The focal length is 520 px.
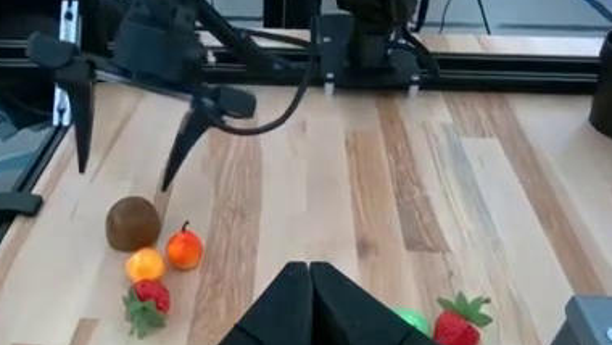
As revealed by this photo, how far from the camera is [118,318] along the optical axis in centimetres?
39.2

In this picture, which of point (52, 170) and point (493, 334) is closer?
point (493, 334)

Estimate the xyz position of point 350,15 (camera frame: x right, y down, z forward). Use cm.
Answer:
(5.4, -19.6, 66.9)

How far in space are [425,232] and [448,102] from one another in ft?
0.815

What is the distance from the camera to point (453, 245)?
47.9 centimetres

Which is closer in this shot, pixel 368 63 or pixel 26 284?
pixel 26 284

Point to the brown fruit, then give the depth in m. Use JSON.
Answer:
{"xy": [131, 221], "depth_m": 0.439}

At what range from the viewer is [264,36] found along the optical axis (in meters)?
0.798

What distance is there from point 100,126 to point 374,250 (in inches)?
13.89

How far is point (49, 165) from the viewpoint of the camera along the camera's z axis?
53.6 centimetres

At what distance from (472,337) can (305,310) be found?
33.5 centimetres

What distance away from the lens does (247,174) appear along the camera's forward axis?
543mm

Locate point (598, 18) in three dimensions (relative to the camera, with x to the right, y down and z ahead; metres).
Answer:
(1.690, -0.890, 3.222)

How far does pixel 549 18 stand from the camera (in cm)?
320.0

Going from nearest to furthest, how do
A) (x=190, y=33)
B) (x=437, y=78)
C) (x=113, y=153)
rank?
1. (x=190, y=33)
2. (x=113, y=153)
3. (x=437, y=78)

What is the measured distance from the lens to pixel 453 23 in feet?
10.206

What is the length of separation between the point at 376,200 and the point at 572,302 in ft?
0.877

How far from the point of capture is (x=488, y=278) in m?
0.452
